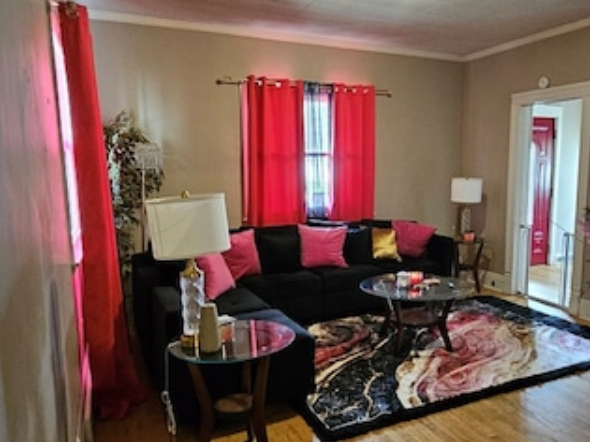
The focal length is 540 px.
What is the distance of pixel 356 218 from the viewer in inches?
213

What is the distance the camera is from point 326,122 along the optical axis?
5.23 m

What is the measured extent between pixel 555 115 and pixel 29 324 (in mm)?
6709

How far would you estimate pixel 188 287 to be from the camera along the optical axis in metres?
2.45

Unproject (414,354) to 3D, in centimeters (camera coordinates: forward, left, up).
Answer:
(364, -84, -93)

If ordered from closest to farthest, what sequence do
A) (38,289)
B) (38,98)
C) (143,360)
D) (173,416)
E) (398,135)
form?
1. (38,289)
2. (38,98)
3. (173,416)
4. (143,360)
5. (398,135)

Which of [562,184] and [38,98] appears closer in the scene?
[38,98]

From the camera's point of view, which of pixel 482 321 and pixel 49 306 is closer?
pixel 49 306

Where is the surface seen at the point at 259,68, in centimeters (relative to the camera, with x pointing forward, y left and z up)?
(501, 29, 137)

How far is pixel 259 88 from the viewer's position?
4.95 metres

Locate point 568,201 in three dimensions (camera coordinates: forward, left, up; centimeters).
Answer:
(667, -359, 26)

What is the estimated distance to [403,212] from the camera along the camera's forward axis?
5.76 meters

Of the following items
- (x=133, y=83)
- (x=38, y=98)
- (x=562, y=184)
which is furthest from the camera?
(x=562, y=184)

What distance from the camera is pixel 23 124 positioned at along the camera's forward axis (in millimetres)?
1670

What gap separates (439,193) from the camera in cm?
589

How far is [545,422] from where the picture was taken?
8.77 feet

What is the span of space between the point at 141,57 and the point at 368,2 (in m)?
1.93

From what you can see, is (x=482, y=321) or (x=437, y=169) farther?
(x=437, y=169)

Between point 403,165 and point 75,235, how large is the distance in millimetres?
3561

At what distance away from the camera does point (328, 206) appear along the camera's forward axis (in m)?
5.33

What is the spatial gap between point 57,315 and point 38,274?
41cm

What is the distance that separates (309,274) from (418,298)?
124 cm

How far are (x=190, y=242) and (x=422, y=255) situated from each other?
3.32m
